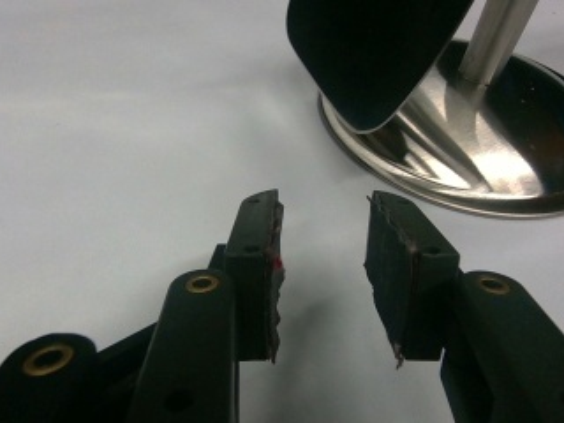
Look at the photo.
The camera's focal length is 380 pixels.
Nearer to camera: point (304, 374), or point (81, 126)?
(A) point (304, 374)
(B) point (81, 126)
A

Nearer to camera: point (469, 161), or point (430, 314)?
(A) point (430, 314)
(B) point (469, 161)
A

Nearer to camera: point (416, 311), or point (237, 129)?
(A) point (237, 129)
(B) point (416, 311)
B

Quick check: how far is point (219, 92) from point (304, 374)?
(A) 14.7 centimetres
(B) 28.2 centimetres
A

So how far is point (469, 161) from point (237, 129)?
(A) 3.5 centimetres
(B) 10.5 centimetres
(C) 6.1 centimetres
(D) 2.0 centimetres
B

